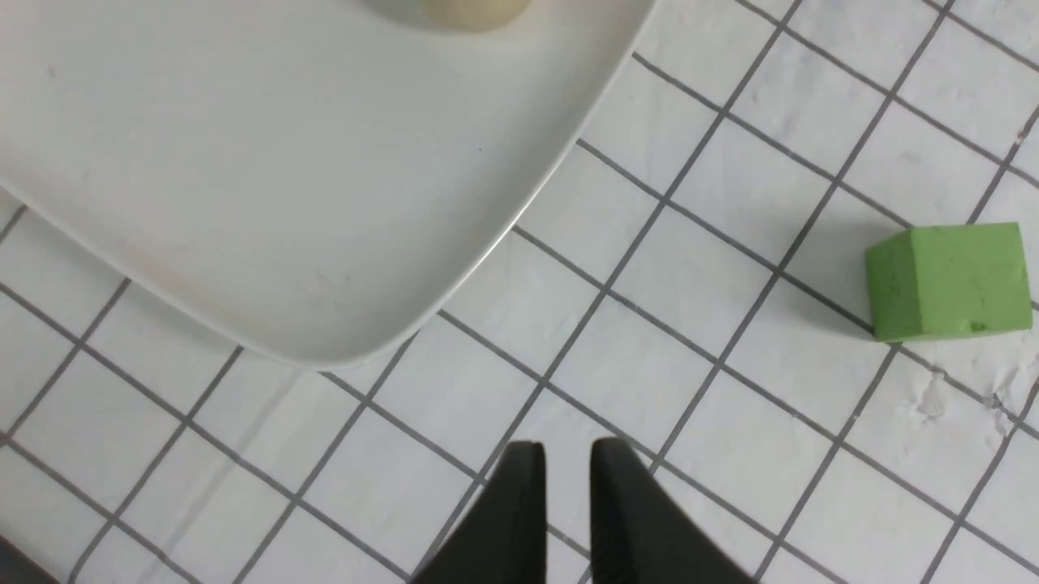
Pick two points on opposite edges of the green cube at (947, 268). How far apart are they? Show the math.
Physical span ≈ 3.5 cm
Opposite edges: (944, 226), (953, 337)
Span in the image = sqrt((953 - 944)^2 + (337 - 226)^2) = 111 px
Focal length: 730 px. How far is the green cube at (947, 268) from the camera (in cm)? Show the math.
Depth = focal length * physical span / span in the image = 730 * 3.5 / 111 = 23.0 cm
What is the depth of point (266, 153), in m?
0.270
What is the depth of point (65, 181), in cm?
26.9
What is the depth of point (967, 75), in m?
0.281
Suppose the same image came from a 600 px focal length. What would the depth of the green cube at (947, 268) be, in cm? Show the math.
Depth = focal length * physical span / span in the image = 600 * 3.5 / 111 = 18.9 cm
